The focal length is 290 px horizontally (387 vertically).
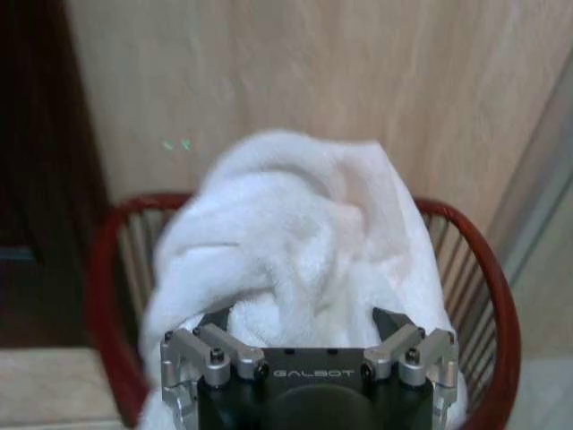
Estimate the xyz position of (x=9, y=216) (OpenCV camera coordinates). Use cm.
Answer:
(-43.5, -0.2, 44.6)

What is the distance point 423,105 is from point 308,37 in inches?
5.73

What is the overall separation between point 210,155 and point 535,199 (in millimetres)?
396

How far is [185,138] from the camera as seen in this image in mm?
310

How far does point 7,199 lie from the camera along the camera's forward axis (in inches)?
17.05

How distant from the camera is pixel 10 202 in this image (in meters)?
0.44

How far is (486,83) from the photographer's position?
323mm

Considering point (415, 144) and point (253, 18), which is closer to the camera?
point (253, 18)

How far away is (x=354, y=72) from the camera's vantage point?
11.86 inches

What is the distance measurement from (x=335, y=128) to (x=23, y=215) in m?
0.49

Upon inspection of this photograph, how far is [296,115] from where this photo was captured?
314 millimetres

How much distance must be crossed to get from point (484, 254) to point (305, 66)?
0.769 feet

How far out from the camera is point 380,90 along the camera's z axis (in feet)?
1.03

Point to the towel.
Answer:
[286, 233]

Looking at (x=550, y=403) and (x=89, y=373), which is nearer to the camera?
(x=550, y=403)

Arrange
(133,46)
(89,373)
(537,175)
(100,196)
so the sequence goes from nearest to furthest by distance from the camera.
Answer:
(133,46), (100,196), (537,175), (89,373)

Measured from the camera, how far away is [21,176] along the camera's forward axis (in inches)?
16.72

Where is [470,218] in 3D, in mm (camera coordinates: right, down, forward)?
(255, -1, 407)
